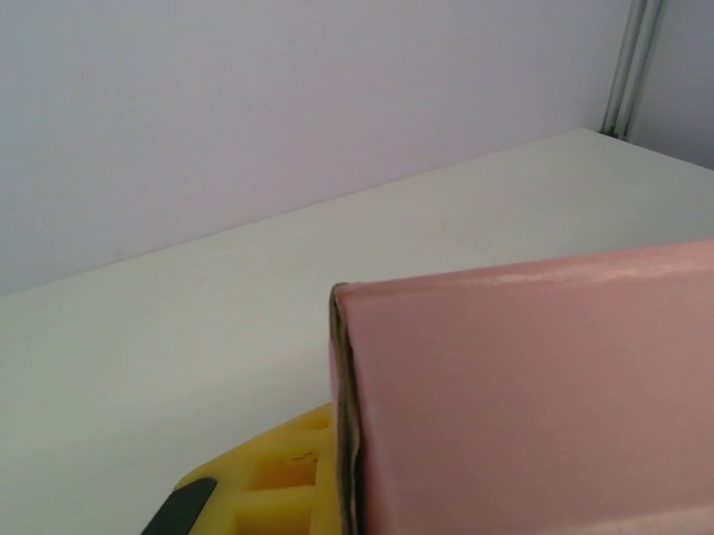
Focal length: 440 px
viewer distance to the point at 424,171 = 630 millimetres.
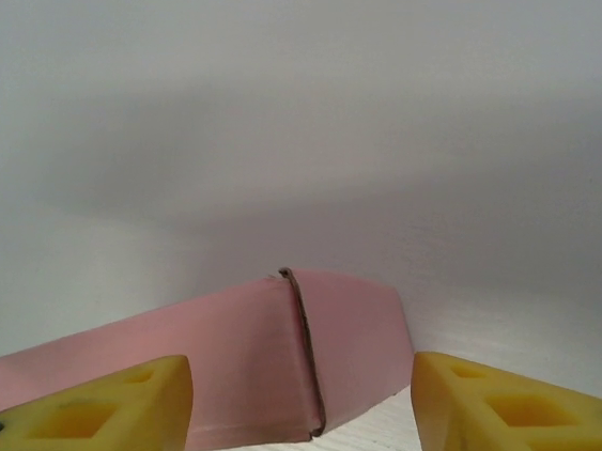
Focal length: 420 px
viewer distance to the point at 175,71 = 284 millimetres.
